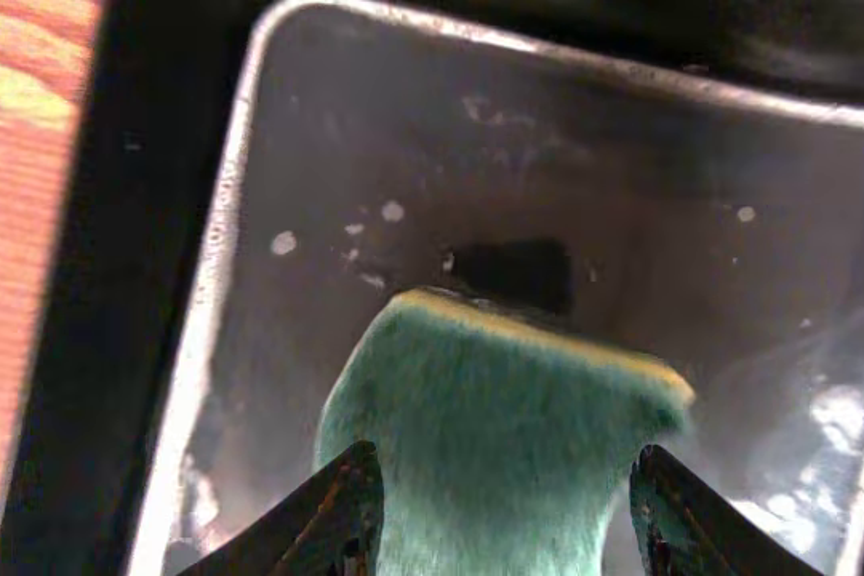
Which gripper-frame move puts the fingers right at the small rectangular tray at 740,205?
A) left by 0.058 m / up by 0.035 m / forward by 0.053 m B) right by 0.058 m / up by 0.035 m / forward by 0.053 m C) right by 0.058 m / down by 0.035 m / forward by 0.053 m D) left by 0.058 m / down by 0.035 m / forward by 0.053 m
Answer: B
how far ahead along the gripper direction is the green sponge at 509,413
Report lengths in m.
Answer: 0.017 m.
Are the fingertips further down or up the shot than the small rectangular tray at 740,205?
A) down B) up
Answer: A
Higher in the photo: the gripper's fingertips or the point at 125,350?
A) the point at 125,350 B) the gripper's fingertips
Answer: A
